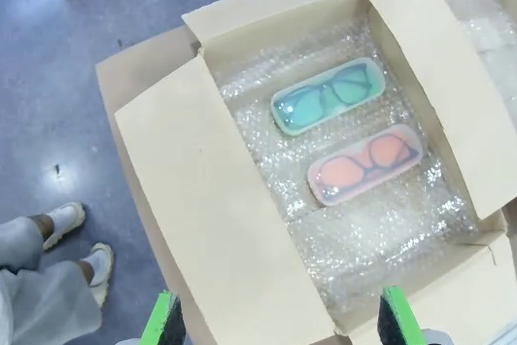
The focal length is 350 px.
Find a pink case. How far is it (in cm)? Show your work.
Location: (365, 163)
Opposite edges: (355, 143), (375, 185)
Apparent size = √((375 − 355)² + (185 − 143)²) = 47 px
Real size ≈ 6.4 cm
Depth = focal length × real size ÷ apparent size = 350 × 6.4 ÷ 47 = 47.7 cm
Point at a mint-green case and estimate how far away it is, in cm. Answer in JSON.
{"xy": [330, 95], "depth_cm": 45.7}
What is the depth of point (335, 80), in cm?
45.9
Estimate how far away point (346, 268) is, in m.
0.46
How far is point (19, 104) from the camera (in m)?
1.29
